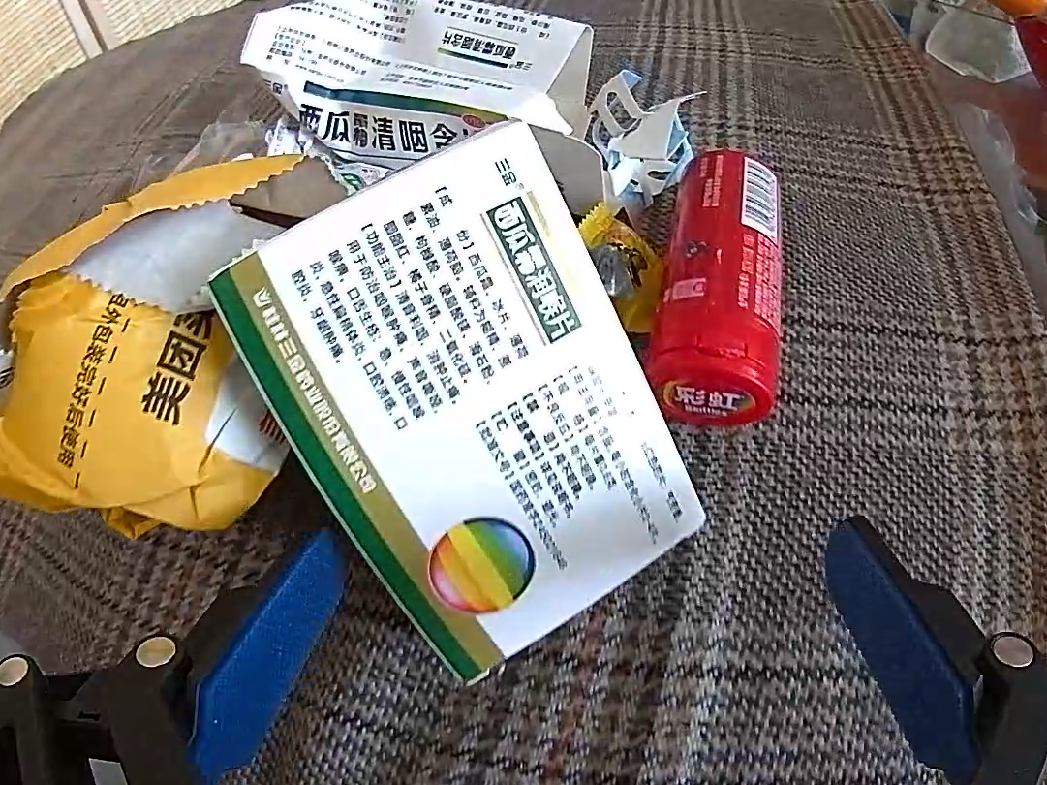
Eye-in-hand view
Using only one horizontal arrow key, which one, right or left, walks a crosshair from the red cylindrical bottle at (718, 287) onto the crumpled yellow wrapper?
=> Left.
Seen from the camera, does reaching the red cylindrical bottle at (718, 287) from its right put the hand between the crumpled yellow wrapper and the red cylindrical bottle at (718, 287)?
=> No.
